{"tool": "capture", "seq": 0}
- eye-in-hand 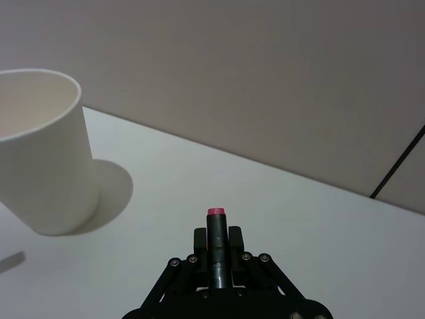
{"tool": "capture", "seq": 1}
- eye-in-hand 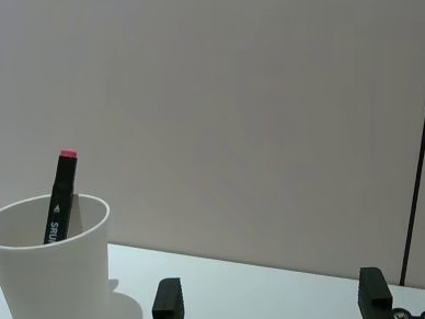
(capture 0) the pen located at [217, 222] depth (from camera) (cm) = 15.4
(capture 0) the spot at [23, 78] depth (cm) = 19.1
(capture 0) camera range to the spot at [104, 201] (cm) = 25.5
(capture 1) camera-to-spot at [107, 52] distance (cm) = 43.0
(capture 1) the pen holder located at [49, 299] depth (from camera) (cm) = 31.5
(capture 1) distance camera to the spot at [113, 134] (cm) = 46.2
